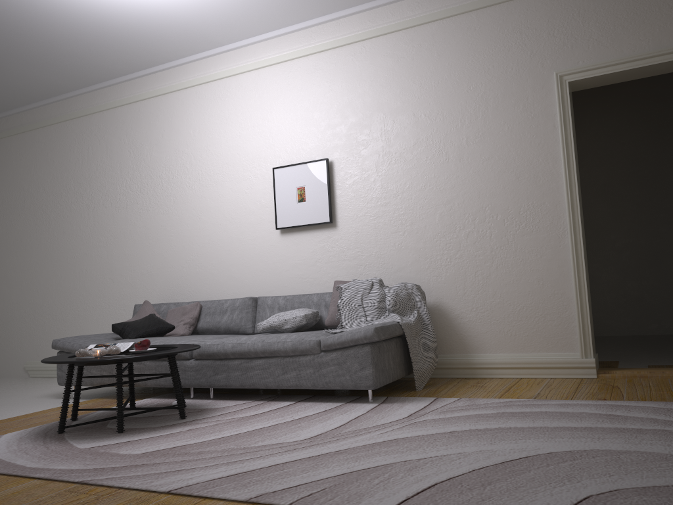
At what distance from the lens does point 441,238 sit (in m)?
4.71

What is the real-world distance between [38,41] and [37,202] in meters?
2.20

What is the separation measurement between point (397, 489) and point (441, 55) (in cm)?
368

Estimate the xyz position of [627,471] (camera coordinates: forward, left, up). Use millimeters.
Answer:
(2107, -968, -788)

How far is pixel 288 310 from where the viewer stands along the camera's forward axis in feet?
16.0

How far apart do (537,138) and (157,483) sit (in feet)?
11.5

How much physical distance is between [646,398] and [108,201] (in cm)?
549

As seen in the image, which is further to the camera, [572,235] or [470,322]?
[470,322]

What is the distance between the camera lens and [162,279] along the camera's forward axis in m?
5.97

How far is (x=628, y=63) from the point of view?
4.15 m

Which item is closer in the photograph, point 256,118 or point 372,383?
point 372,383

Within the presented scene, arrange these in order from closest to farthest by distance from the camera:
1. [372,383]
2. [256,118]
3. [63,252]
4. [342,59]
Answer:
[372,383] < [342,59] < [256,118] < [63,252]

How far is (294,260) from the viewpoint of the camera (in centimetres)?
530

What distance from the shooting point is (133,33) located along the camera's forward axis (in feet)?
17.4

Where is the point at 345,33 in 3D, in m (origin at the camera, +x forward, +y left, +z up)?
(5.15, 0.13, 1.94)

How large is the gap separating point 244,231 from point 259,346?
179 centimetres

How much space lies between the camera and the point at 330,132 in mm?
5185

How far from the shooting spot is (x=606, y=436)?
2.58 meters

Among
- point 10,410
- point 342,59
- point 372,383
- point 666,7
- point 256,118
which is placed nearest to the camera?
point 372,383

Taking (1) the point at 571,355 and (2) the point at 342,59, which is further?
(2) the point at 342,59

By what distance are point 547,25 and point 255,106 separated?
8.82 feet

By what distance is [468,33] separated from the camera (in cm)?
467

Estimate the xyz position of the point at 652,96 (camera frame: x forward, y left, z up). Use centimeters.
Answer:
(712, -358, 191)
